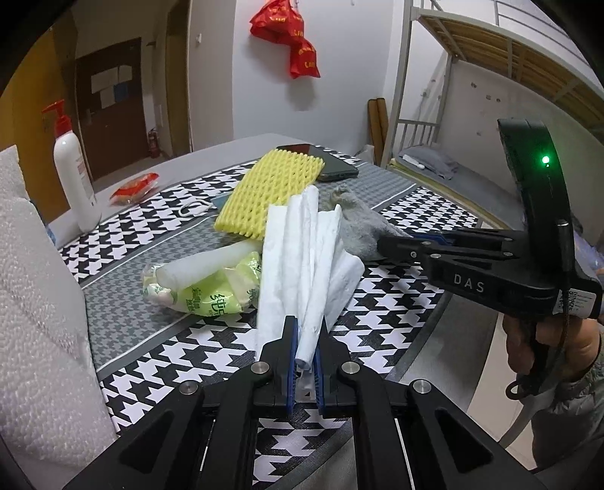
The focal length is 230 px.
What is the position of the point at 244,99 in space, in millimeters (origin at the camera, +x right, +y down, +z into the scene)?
(-335, -924, 1050)

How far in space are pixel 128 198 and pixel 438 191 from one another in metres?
1.353

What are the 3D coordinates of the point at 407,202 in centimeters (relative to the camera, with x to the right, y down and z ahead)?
(14.9, -8.5, 30.3)

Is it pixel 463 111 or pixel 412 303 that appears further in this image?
pixel 463 111

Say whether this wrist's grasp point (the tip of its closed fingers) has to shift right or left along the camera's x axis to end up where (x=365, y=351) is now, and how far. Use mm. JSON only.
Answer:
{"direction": "right", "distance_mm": 41}

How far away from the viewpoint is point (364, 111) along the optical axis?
175.3 cm

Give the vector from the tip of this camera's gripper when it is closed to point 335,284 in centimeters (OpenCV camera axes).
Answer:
(2.0, -2.1, 1.6)

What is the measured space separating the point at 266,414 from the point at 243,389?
1.1cm

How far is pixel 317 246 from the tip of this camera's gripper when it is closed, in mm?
45

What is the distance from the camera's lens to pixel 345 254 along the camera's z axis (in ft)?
0.539

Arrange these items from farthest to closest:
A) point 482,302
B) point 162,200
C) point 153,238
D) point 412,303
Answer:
point 162,200
point 153,238
point 412,303
point 482,302

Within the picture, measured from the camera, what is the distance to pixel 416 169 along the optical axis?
47.09 inches

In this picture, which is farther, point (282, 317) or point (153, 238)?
point (153, 238)

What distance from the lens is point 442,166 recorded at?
1.217m

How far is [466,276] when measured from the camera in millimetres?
100

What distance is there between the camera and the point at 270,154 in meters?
0.225

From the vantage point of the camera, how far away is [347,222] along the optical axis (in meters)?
0.193

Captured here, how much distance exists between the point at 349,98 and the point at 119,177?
294.1 cm

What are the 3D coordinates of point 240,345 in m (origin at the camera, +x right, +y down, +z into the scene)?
(-0.041, 0.055, 0.142)

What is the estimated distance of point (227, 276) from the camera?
14.5cm

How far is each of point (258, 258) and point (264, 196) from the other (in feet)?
0.191

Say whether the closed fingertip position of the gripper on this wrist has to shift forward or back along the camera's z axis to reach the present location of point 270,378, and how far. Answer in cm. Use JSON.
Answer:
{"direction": "back", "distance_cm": 6.0}

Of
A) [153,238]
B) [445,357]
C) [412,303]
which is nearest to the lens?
[445,357]

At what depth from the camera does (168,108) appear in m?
1.801

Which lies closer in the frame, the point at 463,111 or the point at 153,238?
the point at 153,238

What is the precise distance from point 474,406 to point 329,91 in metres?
1.883

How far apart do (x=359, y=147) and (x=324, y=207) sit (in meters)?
2.103
